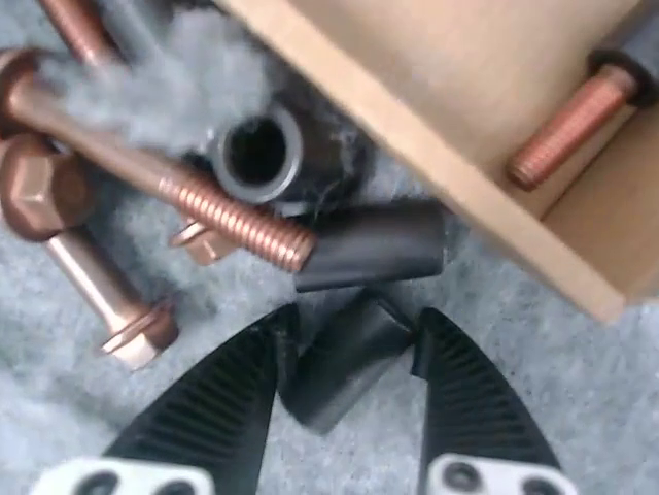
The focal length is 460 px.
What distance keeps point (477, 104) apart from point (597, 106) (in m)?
0.027

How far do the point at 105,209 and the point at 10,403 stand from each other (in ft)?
0.186

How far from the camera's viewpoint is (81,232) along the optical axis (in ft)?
0.350

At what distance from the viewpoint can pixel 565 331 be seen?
13.0 cm

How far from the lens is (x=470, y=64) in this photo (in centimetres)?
11.4

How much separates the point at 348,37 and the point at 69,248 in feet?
0.262

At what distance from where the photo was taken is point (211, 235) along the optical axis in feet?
0.346

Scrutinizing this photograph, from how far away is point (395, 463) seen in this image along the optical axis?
0.441ft

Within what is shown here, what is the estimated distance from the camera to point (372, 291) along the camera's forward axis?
0.399ft

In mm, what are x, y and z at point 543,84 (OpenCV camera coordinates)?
(51, -41, 117)

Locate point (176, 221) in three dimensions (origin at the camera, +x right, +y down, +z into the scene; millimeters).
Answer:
(-41, -7, 116)

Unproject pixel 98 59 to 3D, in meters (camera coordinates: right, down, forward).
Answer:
(-0.052, -0.041, 0.101)

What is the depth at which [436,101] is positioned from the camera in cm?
11.3

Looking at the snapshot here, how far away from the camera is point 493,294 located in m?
0.126

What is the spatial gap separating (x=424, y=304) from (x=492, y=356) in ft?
0.084

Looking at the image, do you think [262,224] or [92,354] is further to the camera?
[92,354]

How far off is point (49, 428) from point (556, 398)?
13.9 centimetres

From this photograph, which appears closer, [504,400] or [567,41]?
[504,400]

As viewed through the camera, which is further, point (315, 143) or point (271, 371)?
point (271, 371)

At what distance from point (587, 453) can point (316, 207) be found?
0.112 metres

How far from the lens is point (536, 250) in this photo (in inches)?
3.02
